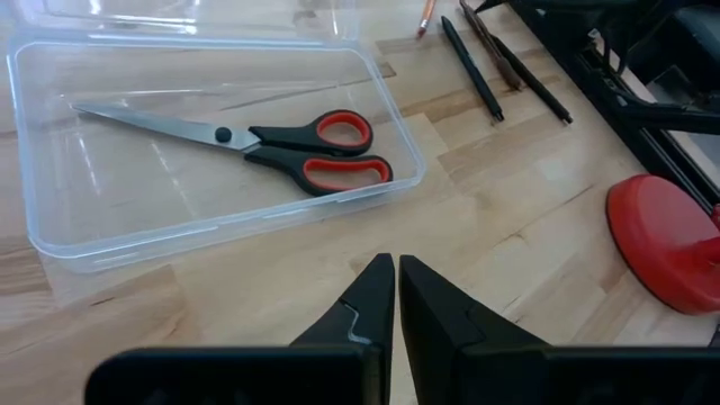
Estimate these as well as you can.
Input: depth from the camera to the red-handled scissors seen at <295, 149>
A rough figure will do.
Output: About 0.26 meters from the camera.
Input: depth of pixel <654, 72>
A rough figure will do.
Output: About 0.71 meters from the camera.
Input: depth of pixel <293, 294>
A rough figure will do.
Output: About 0.22 meters from the camera.
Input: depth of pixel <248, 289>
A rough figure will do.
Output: About 0.21 meters from the camera.
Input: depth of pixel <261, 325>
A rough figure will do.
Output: About 0.20 meters from the camera.
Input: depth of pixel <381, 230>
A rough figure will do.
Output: About 0.26 meters from the camera.
